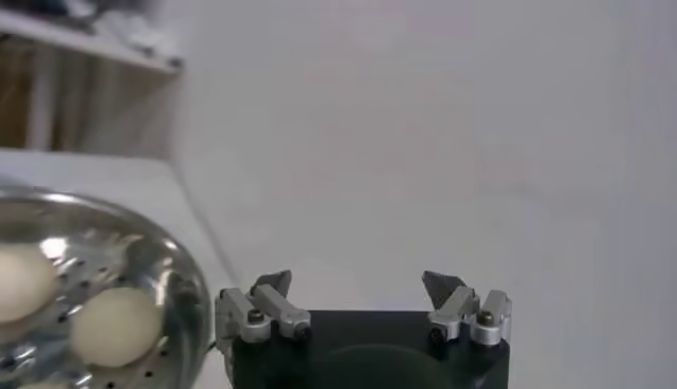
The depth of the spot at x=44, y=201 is 0.358 m.
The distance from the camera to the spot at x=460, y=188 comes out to 0.374 m.
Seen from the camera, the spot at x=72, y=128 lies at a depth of 1.314 m.
